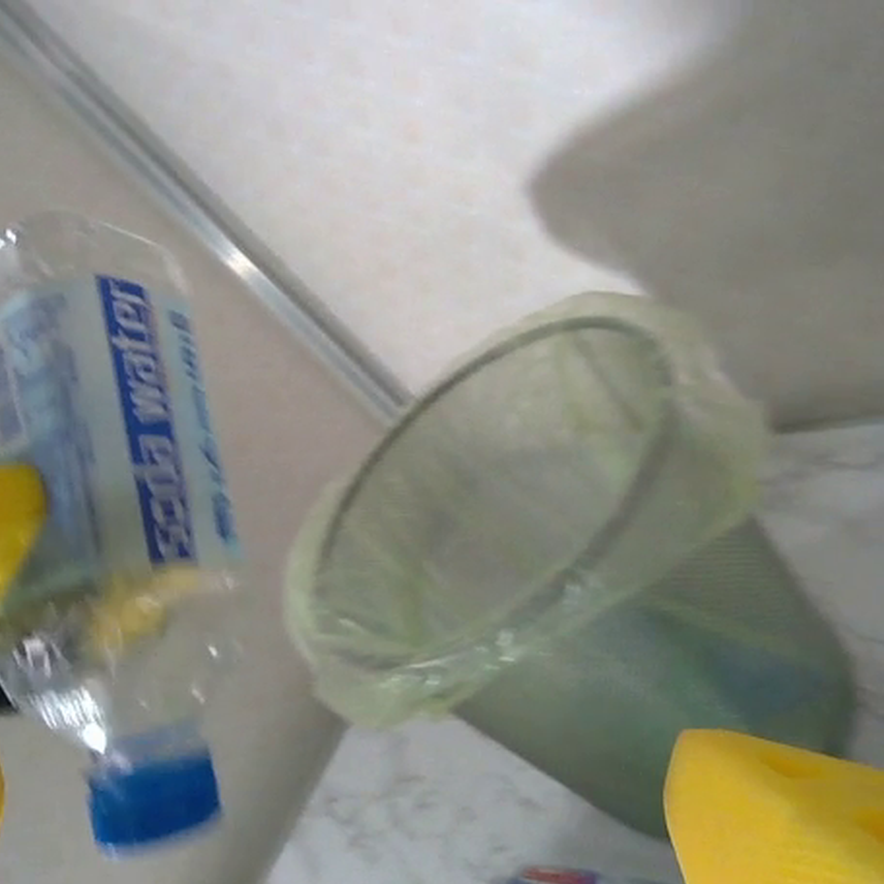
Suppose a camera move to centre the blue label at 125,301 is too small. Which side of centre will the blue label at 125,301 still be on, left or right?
left
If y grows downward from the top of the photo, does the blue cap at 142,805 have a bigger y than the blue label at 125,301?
yes
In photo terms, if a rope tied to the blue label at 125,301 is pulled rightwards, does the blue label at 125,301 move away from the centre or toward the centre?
toward the centre
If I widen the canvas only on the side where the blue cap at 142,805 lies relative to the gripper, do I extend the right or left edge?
left
